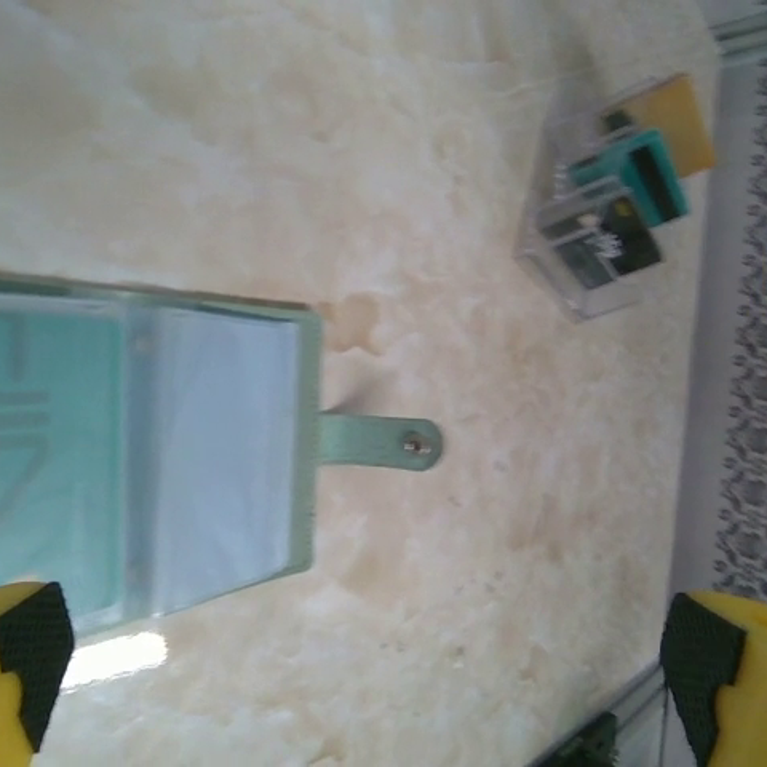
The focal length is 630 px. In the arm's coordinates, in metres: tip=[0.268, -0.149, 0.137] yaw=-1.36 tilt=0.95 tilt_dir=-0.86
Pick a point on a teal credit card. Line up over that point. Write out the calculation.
Teal credit card: pixel (15, 398)
Spot straight below the gripper: (27, 499)
Gap right in the picture ≈ -0.002 m
Gap up in the picture ≈ 0.027 m
Picture right, in the arm's axes = (cos(yaw), sin(yaw)) = (cos(-1.36), sin(-1.36)) = (0.209, -0.978)
Picture up, in the arm's axes = (-sin(yaw), cos(yaw)) = (0.978, 0.209)
Move = gap right × picture right + gap up × picture up = -0.002 × (0.209, -0.978) + 0.027 × (0.978, 0.209) = (0.026, 0.008) m
Goal = tip + move = (0.268, -0.149) + (0.026, 0.008) = (0.294, -0.141) m
Length of the move = √(0.026² + 0.008²) = 0.027 m
Lined up already (within 0.02 m)? 0.027 ≥ 0.02, so no
